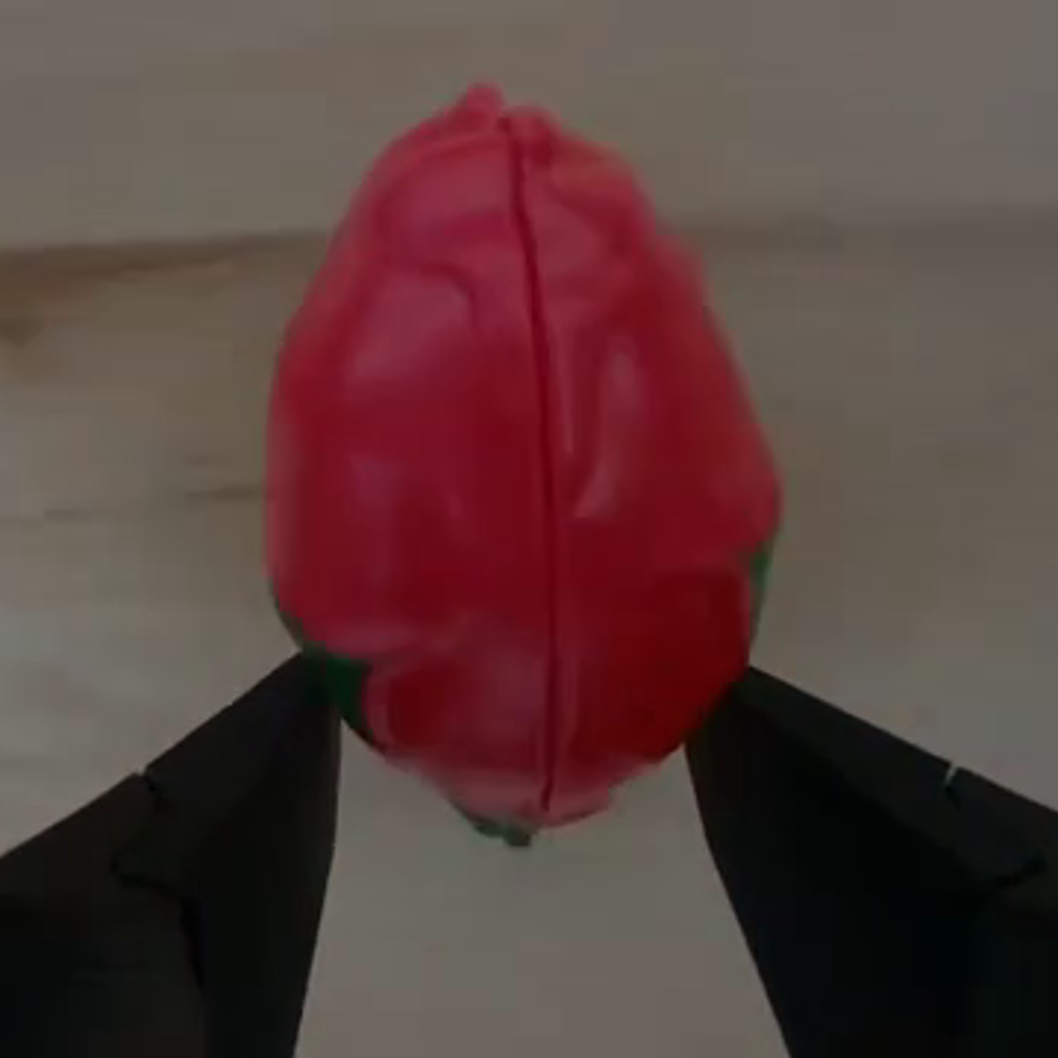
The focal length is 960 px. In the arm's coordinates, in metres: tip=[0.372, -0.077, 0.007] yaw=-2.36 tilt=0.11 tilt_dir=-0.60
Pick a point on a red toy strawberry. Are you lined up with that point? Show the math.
Red toy strawberry: at (524, 474)
Going straight down, the gripper lands at: (514, 703)
Gap right in the picture ~ -0.002 m
Gap up in the picture ~ 0.031 m
Picture right, in the arm's axes = (cos(yaw), sin(yaw)) = (cos(-2.36), sin(-2.36)) = (-0.710, -0.704)
Picture up, in the arm's axes = (-sin(yaw), cos(yaw)) = (0.704, -0.710)
Move = gap right * picture right + gap up * picture up = -0.002 * (-0.710, -0.704) + 0.031 * (0.704, -0.710) = (0.023, -0.021) m
Goal = tip + move = (0.372, -0.077) + (0.023, -0.021) = (0.395, -0.098) m
Length of the move = sqrt(0.023**2 + (-0.021)**2) = 0.031 m
Lined up (within 0.02 m)? 0.031 >= 0.02, so no
